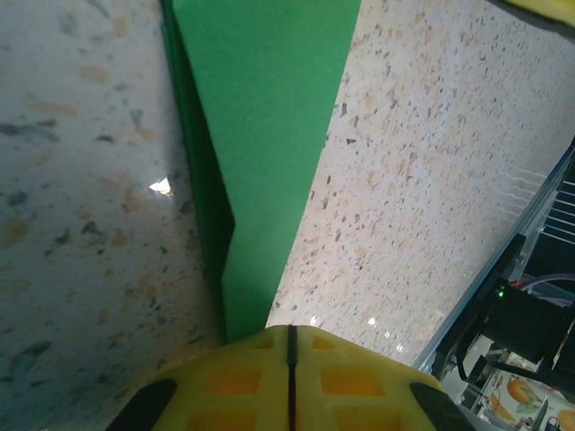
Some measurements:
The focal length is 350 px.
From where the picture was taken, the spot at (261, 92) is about 0.06 m away.
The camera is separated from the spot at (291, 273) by 0.10 m.
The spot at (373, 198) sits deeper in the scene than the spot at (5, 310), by 0.07 m.
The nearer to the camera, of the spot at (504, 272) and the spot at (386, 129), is the spot at (386, 129).
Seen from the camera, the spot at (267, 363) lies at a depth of 0.07 m.
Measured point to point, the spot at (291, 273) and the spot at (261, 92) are 0.05 m apart.
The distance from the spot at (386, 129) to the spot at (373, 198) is 0.02 m.
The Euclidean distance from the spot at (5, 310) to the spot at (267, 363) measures 0.04 m.
